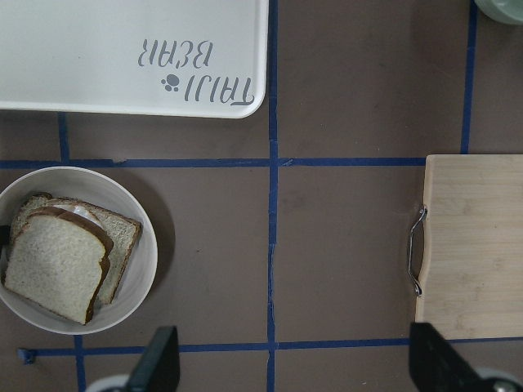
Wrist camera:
| the plate at pixel 143,278 L-R distance from jaws | 15.7 cm to the left |
| fingers to the plate at pixel 143,278 forward along the gripper's axis | 29.1 cm |
